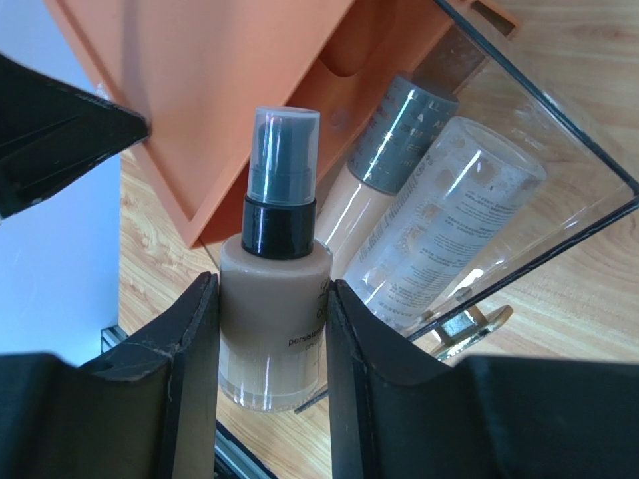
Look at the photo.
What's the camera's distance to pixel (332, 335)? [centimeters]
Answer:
Approximately 11.6 centimeters.
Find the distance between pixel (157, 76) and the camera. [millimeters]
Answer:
Approximately 217 millimeters.
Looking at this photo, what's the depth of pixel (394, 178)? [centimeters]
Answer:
Approximately 18.8 centimeters.
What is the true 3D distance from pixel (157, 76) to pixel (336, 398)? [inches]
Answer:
Approximately 7.4 inches.
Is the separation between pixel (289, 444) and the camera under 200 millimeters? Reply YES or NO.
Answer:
NO.
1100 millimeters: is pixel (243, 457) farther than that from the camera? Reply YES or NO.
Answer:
NO.
